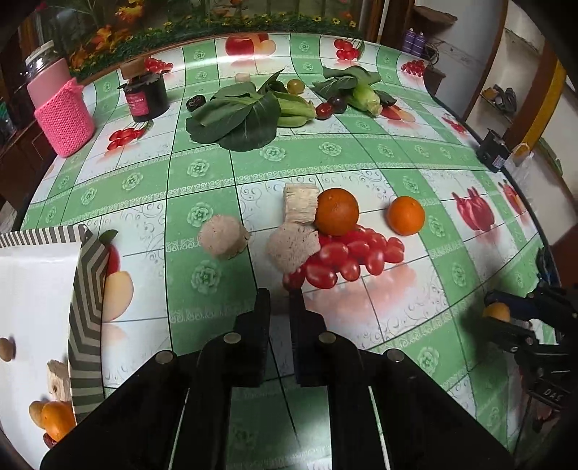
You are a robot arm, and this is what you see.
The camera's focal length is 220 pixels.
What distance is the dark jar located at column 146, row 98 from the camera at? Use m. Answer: Roughly 0.205 m.
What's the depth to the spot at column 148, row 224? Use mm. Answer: About 151 mm from the camera.
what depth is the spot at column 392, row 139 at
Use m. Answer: Looks like 0.231 m.
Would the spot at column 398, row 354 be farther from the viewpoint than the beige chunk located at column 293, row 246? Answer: No.
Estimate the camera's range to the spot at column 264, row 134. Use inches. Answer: Roughly 8.0 in from the viewpoint.
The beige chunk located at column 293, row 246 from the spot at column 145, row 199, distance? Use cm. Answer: About 13.0 cm.
